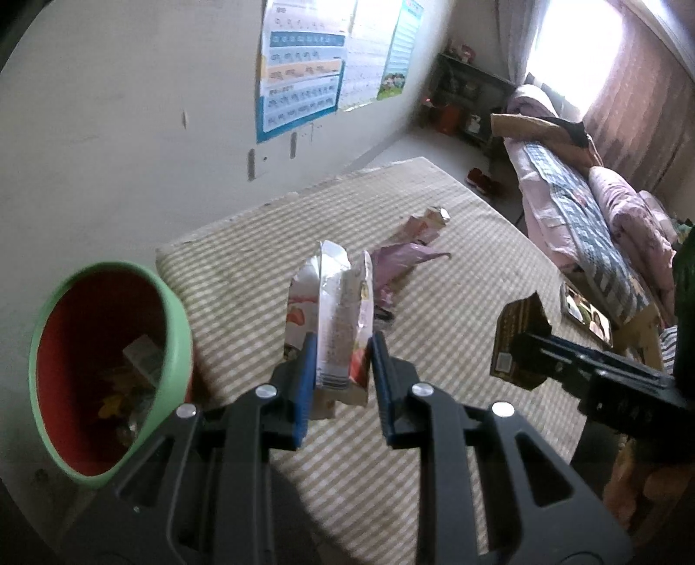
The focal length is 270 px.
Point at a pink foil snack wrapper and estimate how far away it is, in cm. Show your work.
Position in the image: (331, 295)
Edge pixels: (285, 327), (372, 333)
Size in the image = sqrt((372 - 285)^2 + (333 - 327)^2) = 87 px
Actual size: about 4.4 cm
Distance = focal length * actual size / size in the image = 270 * 4.4 / 87 = 13.7 cm
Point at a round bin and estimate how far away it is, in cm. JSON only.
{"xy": [119, 310], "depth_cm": 25.1}
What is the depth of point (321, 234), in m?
0.33
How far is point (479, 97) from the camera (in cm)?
182.4
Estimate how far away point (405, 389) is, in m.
0.08
